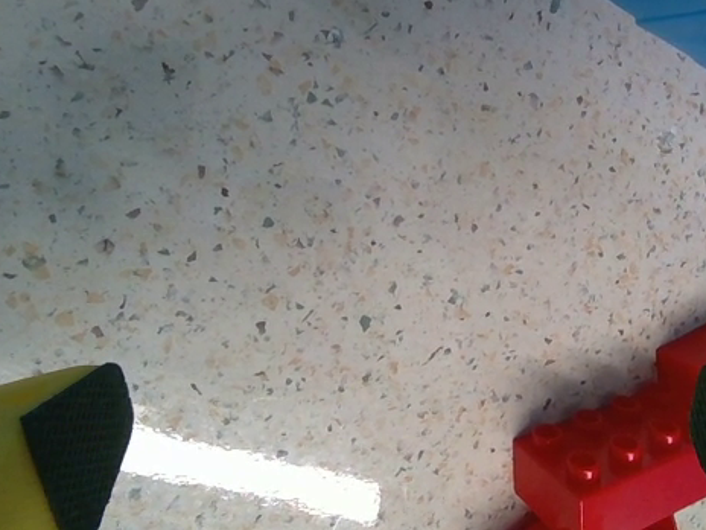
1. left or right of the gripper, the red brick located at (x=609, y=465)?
right
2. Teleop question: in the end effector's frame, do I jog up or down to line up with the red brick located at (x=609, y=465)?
down
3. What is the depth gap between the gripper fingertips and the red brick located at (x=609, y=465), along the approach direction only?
0.049 m
